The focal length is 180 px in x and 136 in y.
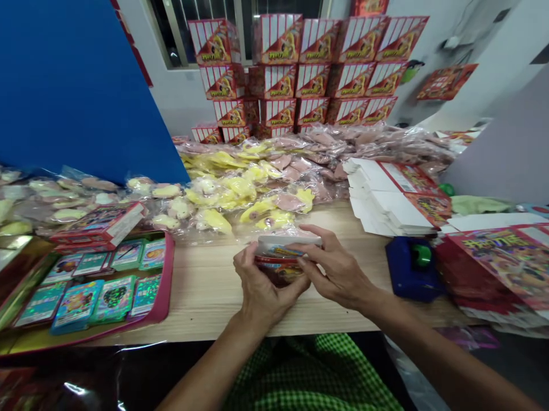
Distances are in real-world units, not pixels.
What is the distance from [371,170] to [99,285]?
81.7 cm

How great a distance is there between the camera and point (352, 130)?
78.0 centimetres

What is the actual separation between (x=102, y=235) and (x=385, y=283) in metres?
0.62

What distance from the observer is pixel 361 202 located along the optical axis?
51.5 centimetres

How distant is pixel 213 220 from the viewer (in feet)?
1.57

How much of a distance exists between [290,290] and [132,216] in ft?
1.42

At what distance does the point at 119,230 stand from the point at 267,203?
37.7 cm

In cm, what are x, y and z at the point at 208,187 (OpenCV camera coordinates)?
(-19.1, -7.0, 50.6)

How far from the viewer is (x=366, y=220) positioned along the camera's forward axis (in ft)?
1.54

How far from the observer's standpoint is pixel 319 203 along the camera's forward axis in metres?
0.62

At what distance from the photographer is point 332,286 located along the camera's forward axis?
0.760 feet

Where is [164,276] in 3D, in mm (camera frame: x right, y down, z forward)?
(-220, 189, 343)

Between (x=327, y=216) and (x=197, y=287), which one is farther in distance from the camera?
(x=327, y=216)

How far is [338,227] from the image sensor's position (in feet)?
1.80

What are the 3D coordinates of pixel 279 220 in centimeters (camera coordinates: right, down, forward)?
(1.3, 5.7, 51.7)

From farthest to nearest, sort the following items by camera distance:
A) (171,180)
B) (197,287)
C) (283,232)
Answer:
(171,180) > (283,232) > (197,287)

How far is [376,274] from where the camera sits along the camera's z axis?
16.86 inches

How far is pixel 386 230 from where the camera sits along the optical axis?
45.5cm

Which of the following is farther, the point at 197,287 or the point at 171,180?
the point at 171,180

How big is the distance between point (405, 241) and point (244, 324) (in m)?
0.40

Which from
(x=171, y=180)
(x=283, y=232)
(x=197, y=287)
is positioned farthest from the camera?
(x=171, y=180)

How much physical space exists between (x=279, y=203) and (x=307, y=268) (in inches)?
12.56
